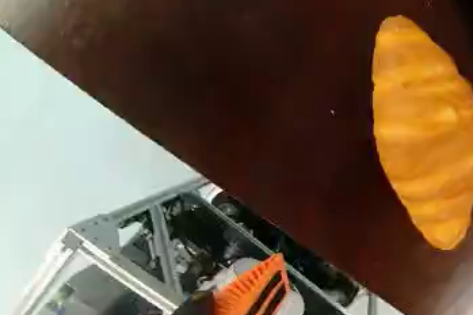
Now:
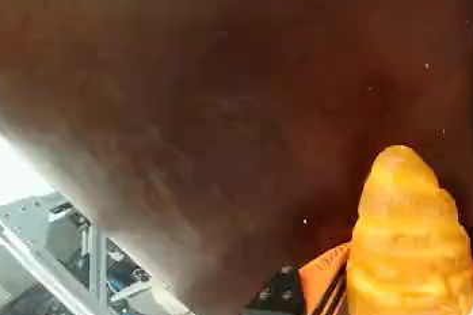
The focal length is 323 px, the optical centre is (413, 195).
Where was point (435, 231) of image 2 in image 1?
[439, 73]
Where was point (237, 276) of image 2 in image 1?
[289, 175]
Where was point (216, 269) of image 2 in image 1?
[270, 173]
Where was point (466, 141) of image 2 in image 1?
[451, 9]
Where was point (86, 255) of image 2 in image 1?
[156, 258]
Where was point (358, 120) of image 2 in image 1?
[356, 11]
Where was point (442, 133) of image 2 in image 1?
[428, 6]
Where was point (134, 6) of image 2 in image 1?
out of view
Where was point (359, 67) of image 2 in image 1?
out of view
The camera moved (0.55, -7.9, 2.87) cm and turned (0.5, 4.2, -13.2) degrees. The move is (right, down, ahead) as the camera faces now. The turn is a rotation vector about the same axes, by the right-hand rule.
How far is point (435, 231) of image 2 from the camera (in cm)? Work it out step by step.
Same point in image 1: (439, 73)
Lens distortion: small
Corrected for the turn = (439, 73) rotated by (-0.5, -4.2, 13.2) degrees = (442, 83)
Disparity in y = 83 - 231 = -148 px
Pixels from centre = 83 - 195 = -112 px
Depth = (focal length × move down - pixels from centre × move ahead) / disparity = (323 × (-7.9) - (-112) × 2.87) / (-148) = (-2551.7 - (-321.44)) / (-148) = -2230.26 / (-148) = 15.1 cm
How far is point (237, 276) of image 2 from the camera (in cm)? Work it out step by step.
Same point in image 1: (289, 175)
Lens distortion: small
Corrected for the turn = (289, 175) rotated by (-0.5, -4.2, 13.2) degrees = (269, 146)
Disparity in y = 146 - 276 = -130 px
Pixels from centre = 146 - 195 = -49 px
Depth = (focal length × move down - pixels from centre × move ahead) / disparity = (323 × (-7.9) - (-49) × 2.87) / (-130) = (-2551.7 - (-140.63)) / (-130) = -2411.07 / (-130) = 18.5 cm
